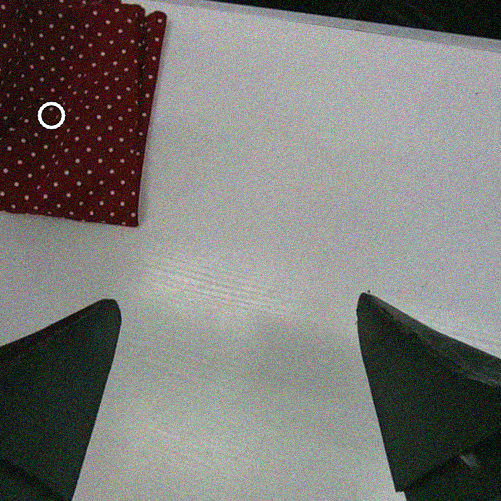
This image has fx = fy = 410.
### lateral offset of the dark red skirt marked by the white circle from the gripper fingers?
Left by 174 millimetres.

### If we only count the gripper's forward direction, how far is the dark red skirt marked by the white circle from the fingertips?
253 millimetres.

